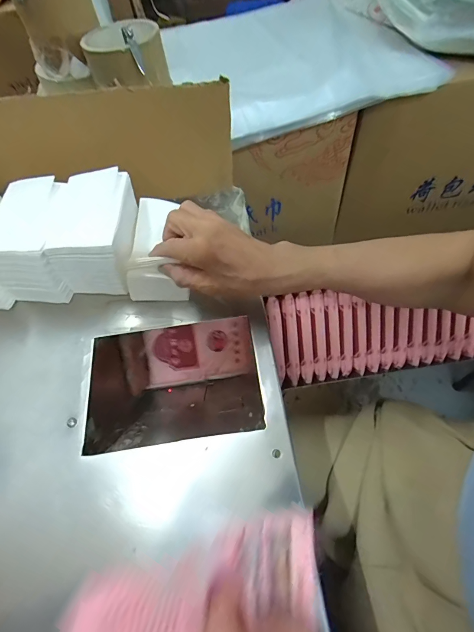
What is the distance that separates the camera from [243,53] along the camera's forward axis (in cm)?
56.7

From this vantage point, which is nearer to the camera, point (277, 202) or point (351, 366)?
point (351, 366)

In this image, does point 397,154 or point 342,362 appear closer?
point 342,362

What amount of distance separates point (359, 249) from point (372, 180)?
340 millimetres

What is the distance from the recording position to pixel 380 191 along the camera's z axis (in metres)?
0.614

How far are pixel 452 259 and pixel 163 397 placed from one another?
39.3 cm

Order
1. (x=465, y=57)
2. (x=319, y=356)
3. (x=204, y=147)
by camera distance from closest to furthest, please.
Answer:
(x=204, y=147) → (x=319, y=356) → (x=465, y=57)

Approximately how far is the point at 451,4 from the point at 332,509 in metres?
0.666

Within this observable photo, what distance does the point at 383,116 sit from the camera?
482mm

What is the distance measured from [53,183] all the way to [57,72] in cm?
21.6

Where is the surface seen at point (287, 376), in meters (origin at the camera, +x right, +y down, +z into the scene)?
(0.065, 0.078, 0.429)

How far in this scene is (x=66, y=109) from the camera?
342mm

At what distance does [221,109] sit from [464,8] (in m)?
0.352

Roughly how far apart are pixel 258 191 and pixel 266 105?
0.140m

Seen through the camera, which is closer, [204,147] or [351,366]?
[204,147]

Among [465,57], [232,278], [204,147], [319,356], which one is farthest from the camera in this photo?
[465,57]

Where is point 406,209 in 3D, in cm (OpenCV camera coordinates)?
(33.5, -21.1, 65.1)

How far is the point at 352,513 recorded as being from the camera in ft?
1.370

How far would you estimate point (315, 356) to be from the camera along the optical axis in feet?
1.401

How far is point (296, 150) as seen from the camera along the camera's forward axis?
20.20 inches

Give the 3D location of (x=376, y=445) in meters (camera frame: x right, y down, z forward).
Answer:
(0.179, 0.166, 0.421)

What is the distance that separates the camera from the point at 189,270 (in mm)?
328

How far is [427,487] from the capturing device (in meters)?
0.385
